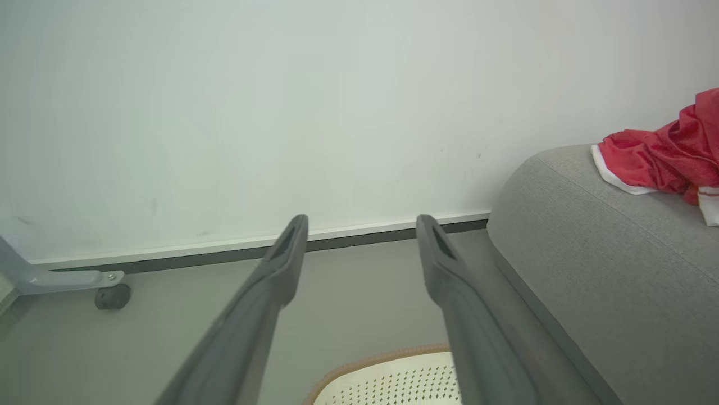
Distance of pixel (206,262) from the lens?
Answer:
67.4 cm.
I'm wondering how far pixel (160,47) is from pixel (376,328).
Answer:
That's roughly 64.6 cm.
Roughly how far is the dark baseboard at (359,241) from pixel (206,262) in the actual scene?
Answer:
Straight line: 39.9 cm.
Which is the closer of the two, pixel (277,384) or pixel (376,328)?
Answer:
It's pixel (277,384).
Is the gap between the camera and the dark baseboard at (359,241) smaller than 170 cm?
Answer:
yes
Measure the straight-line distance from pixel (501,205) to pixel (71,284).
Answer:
roughly 93.3 cm
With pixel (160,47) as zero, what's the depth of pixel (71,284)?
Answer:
Looks like 10.3 cm.
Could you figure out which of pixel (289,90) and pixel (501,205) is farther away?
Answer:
The farther one is pixel (501,205).
